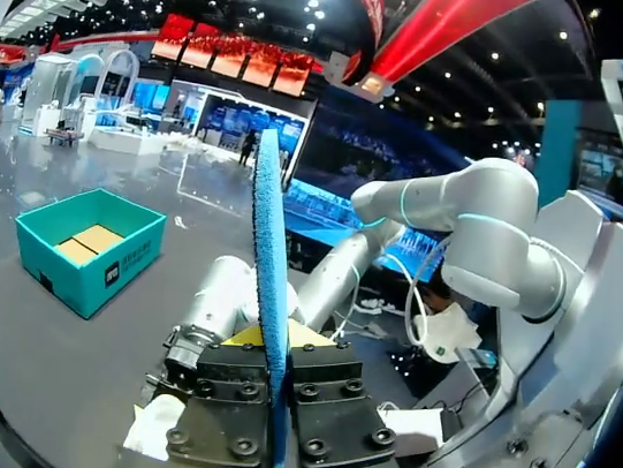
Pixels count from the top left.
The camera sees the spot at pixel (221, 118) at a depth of 243 in.
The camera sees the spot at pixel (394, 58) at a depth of 167 in.
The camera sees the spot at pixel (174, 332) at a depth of 14 in.
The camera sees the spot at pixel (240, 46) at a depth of 208 in.
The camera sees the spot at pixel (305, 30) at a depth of 197 in.
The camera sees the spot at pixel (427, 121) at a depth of 239 in.
